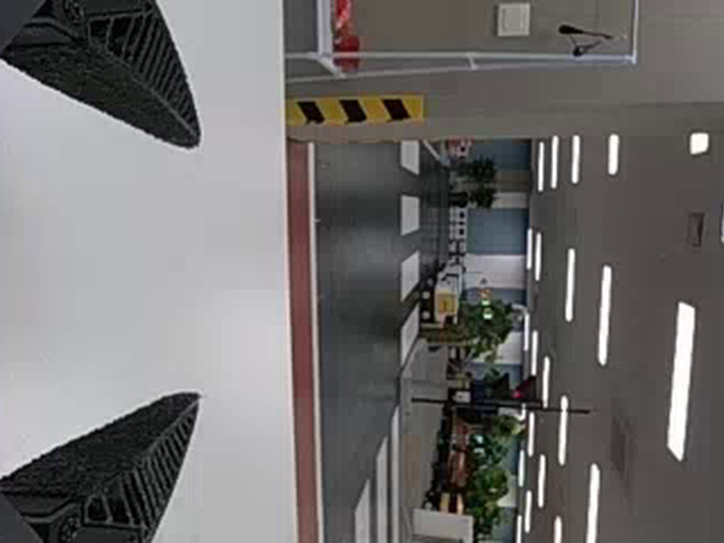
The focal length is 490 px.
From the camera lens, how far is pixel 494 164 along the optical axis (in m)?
11.101

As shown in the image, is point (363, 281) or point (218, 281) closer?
point (218, 281)

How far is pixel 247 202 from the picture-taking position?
532mm

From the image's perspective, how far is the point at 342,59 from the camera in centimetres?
190.3

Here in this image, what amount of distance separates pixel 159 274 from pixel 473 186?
1145.7cm

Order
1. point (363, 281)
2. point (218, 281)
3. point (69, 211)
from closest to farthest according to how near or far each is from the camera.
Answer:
point (69, 211)
point (218, 281)
point (363, 281)

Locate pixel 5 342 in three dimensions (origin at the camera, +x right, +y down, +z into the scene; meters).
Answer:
(-0.194, 0.039, 0.279)

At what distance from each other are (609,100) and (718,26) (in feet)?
1.474

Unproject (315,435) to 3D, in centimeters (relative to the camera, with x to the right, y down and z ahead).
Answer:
(-30.6, 110.3, 332.2)

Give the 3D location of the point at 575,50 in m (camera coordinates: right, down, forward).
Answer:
(0.790, -0.816, 1.747)

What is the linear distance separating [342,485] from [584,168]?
6.091 m

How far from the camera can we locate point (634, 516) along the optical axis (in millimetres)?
4722

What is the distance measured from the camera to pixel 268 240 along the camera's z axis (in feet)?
1.910

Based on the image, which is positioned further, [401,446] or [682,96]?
[401,446]

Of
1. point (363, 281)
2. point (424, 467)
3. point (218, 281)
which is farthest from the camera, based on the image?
point (424, 467)

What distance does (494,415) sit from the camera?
36.904ft

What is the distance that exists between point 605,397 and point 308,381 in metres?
4.474

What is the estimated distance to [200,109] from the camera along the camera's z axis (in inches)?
17.64

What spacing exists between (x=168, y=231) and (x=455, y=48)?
1.881m

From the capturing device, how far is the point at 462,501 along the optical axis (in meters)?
9.327

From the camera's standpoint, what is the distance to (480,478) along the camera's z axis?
32.153ft

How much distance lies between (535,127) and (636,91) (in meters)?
0.553

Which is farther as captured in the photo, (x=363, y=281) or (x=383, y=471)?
(x=383, y=471)
